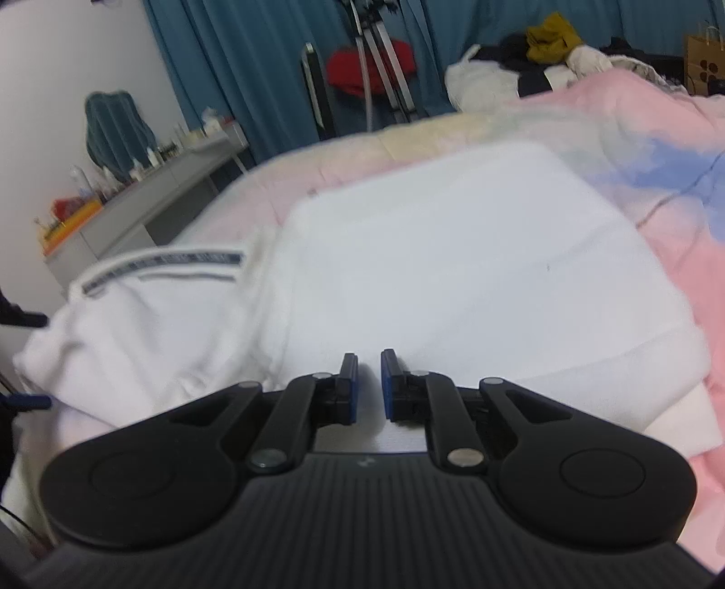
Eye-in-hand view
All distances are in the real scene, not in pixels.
dist the spot at (369, 79) to the spot at (346, 156) = 103 cm
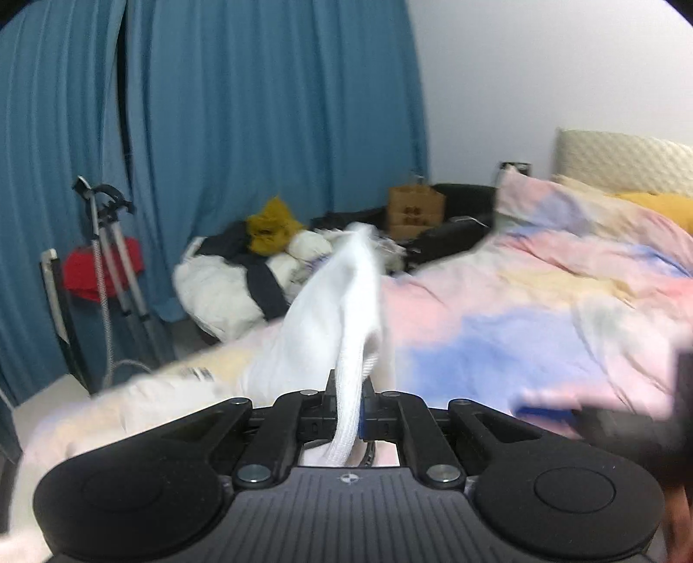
dist the spot at (468, 386) to the spot at (198, 80) = 164 cm
